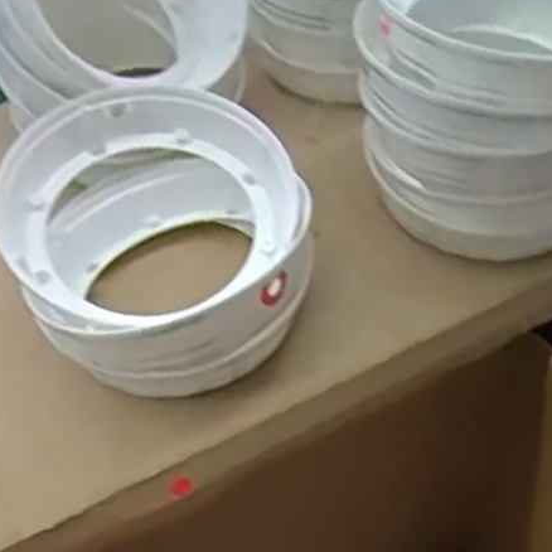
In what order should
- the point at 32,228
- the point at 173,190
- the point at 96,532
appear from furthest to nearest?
the point at 173,190 → the point at 32,228 → the point at 96,532

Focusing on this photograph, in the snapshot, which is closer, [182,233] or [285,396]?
[285,396]

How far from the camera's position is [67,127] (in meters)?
0.48

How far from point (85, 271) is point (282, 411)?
144 mm

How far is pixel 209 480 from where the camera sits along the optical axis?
44.7 centimetres

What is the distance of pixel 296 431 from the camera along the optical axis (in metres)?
0.46

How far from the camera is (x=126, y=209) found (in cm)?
51.4

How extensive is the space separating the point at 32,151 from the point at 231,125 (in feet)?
0.36

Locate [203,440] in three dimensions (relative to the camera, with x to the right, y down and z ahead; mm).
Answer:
(-38, 85, 442)

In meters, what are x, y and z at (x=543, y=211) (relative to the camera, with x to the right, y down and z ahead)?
(0.145, -0.035, 0.462)

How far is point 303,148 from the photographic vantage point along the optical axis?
580 millimetres

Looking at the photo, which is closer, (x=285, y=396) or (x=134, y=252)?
(x=285, y=396)

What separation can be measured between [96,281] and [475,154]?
0.23 metres

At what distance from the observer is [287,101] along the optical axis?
61.3cm

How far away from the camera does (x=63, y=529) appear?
421 millimetres

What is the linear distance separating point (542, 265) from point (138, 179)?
244 millimetres

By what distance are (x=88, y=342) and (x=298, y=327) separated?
0.13 m

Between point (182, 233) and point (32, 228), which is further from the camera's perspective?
point (182, 233)

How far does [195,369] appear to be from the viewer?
16.70 inches

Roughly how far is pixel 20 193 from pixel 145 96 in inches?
3.52

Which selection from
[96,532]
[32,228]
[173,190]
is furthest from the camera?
[173,190]

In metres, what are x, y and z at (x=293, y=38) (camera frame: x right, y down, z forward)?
(0.011, -0.159, 0.572)

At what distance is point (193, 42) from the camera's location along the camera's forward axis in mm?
570
